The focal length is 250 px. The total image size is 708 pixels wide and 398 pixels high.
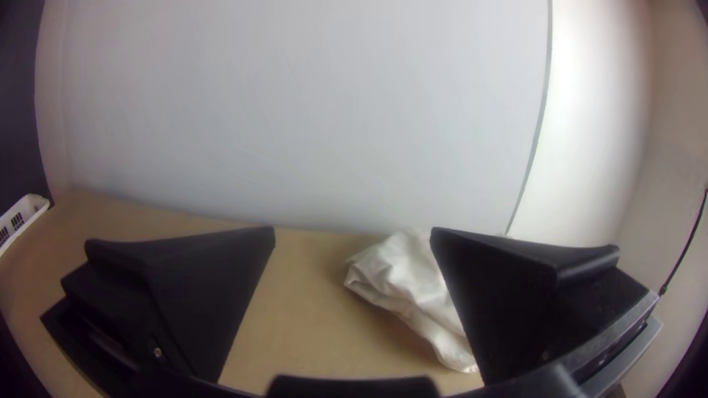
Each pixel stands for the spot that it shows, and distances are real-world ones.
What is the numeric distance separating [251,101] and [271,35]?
0.529 ft

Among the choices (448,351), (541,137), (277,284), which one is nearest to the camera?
(448,351)

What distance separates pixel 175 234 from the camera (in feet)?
1.442

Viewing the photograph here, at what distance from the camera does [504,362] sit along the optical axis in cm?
4.8

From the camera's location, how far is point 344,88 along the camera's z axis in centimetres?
55.0

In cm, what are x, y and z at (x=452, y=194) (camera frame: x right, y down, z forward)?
(26.5, 7.1, 65.2)

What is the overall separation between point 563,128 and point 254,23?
920 millimetres

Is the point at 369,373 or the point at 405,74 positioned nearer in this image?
the point at 369,373

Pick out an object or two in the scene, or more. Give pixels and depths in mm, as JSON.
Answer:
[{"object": "cloth", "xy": [413, 284], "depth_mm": 362}]

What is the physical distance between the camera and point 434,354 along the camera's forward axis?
26.8 centimetres

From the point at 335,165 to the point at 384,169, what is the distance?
0.121m

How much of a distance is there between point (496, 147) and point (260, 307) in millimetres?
657

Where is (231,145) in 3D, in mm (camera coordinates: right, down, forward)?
(-308, -59, 583)

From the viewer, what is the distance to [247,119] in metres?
0.562

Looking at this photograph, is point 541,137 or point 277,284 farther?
point 541,137

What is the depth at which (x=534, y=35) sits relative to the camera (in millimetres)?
498

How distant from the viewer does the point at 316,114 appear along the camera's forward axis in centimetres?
56.8

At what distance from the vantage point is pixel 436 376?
23.4 cm
